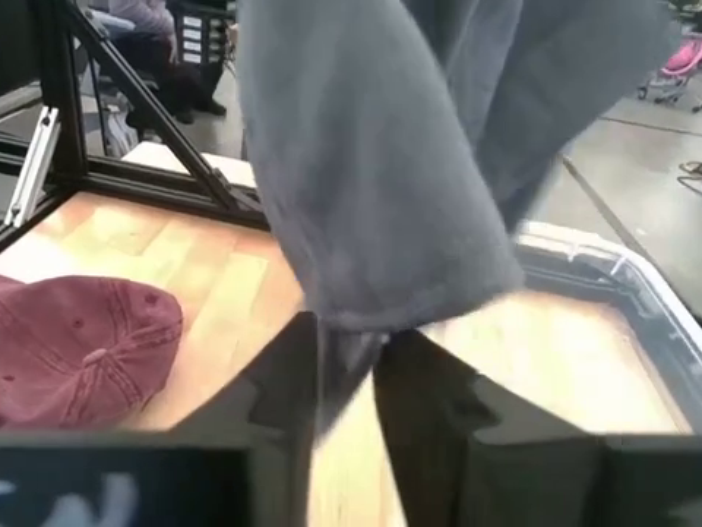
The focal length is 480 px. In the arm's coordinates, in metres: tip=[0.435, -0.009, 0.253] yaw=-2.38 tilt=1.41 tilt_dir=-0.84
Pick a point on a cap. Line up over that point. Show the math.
Cap: at (24, 352)
Going straight down, the gripper lands at: (340, 342)
Gap right in the picture ≈ -0.186 m
Gap up in the picture ≈ 0.196 m (measured in the arm's xy plane; from this camera angle, the point appears below the landing spot)
Picture right, in the arm's axes = (cos(yaw), sin(yaw)) = (cos(-2.38), sin(-2.38)) = (-0.724, -0.690)
Picture up, in the arm's axes = (-sin(yaw), cos(yaw)) = (0.690, -0.724)
Move = gap right · picture right + gap up · picture up = -0.186 · (-0.724, -0.690) + 0.196 · (0.690, -0.724) = (0.270, -0.014) m
New position = tip + move = (0.435, -0.009) + (0.270, -0.014) = (0.705, -0.023) m
Distance to move = √(0.270² + (-0.014)²) = 0.270 m
Already lined up (within 0.02 m)? 0.270 ≥ 0.02, so no
